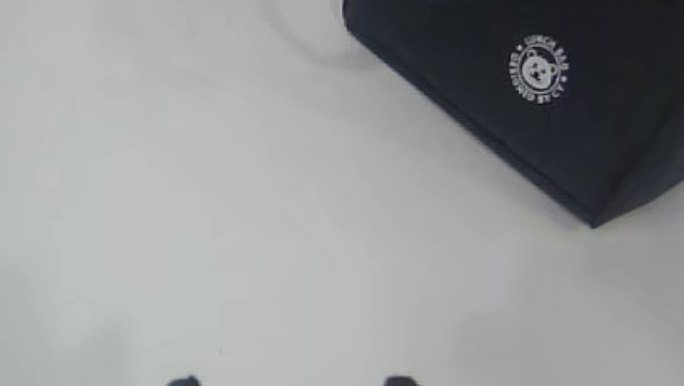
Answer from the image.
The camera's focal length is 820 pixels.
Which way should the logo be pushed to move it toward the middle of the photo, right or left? Left.
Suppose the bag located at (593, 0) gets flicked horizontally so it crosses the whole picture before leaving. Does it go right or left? Left.
